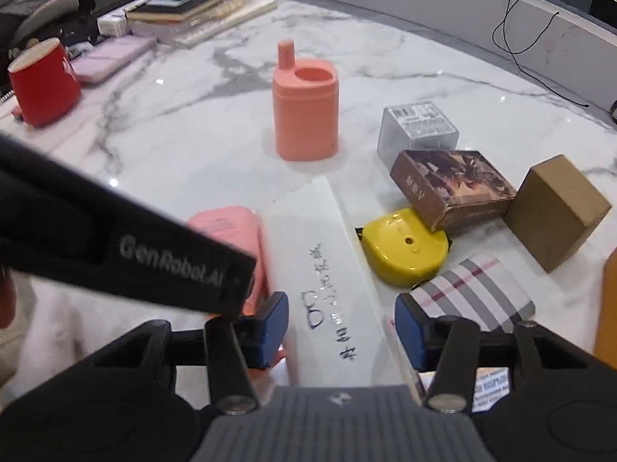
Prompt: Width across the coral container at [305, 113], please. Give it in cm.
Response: 5.2 cm

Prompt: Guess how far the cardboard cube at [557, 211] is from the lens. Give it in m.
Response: 0.214 m

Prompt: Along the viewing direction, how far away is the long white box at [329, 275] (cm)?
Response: 17.9 cm

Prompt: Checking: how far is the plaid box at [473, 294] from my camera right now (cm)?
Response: 20.2 cm

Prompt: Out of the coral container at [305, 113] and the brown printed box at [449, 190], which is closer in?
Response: The brown printed box

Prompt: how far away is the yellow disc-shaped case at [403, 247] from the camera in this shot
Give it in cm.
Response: 22.4 cm

